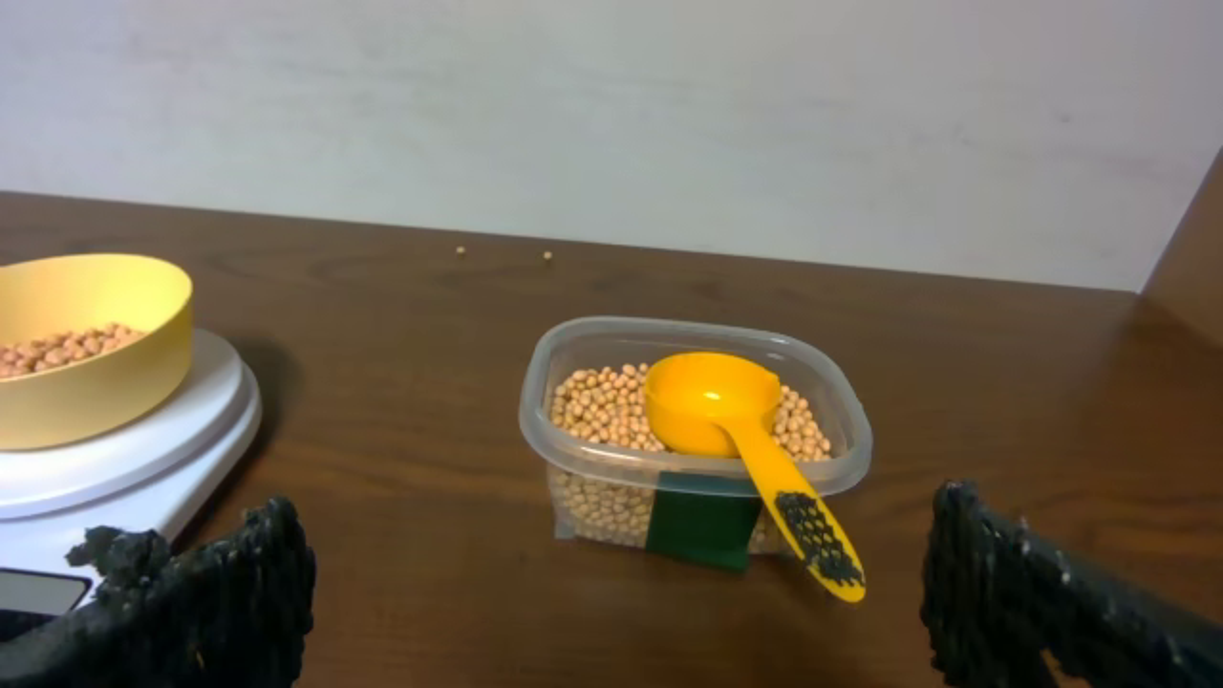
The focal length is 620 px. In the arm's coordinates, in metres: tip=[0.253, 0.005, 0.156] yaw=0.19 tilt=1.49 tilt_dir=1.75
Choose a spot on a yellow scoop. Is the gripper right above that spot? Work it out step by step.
Yellow scoop: pixel (711, 392)
Where the gripper would land: below the picture
Offset right in the picture ≈ 0.060 m
Offset up in the picture ≈ 0.193 m
Picture right, in the arm's axes = (cos(yaw), sin(yaw)) = (cos(0.19), sin(0.19)) = (0.982, 0.189)
Picture up, in the arm's axes = (-sin(yaw), cos(yaw)) = (-0.189, 0.982)
Move = offset right × picture right + offset up × picture up = 0.060 × (0.982, 0.189) + 0.193 × (-0.189, 0.982) = (0.022, 0.201) m
Goal = tip + move = (0.253, 0.005) + (0.022, 0.201) = (0.275, 0.206) m
Distance to move = √(0.022² + 0.201²) = 0.202 m
Lined up (within 0.02 m)? 0.202 ≥ 0.02, so no
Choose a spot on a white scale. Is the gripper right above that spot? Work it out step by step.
White scale: pixel (134, 478)
Where the gripper would land: below the picture
Offset right in the picture ≈ -0.202 m
Offset up in the picture ≈ 0.141 m
Picture right, in the arm's axes = (cos(yaw), sin(yaw)) = (cos(0.19), sin(0.19)) = (0.982, 0.189)
Picture up, in the arm's axes = (-sin(yaw), cos(yaw)) = (-0.189, 0.982)
Move = offset right × picture right + offset up × picture up = -0.202 × (0.982, 0.189) + 0.141 × (-0.189, 0.982) = (-0.225, 0.100) m
Goal = tip + move = (0.253, 0.005) + (-0.225, 0.100) = (0.028, 0.105) m
Distance to move = √((-0.225)² + 0.100²) = 0.246 m
Lined up (within 0.02 m)? 0.246 ≥ 0.02, so no
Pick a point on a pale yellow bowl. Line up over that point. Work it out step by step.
Pale yellow bowl: pixel (73, 293)
Where the gripper would land: below the picture
Offset right in the picture ≈ -0.278 m
Offset up in the picture ≈ 0.229 m
Picture right, in the arm's axes = (cos(yaw), sin(yaw)) = (cos(0.19), sin(0.19)) = (0.982, 0.189)
Picture up, in the arm's axes = (-sin(yaw), cos(yaw)) = (-0.189, 0.982)
Move = offset right × picture right + offset up × picture up = -0.278 × (0.982, 0.189) + 0.229 × (-0.189, 0.982) = (-0.316, 0.172) m
Goal = tip + move = (0.253, 0.005) + (-0.316, 0.172) = (-0.063, 0.177) m
Distance to move = √((-0.316)² + 0.172²) = 0.360 m
Lined up to begin with (within 0.02 m)? 0.360 ≥ 0.02, so no
